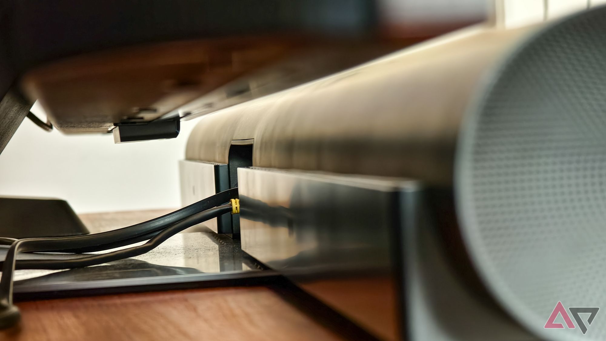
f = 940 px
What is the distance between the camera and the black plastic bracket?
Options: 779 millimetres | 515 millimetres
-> 779 millimetres
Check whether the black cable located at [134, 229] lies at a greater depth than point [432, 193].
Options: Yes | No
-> Yes
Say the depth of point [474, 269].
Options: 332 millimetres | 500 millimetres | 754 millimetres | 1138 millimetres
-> 332 millimetres
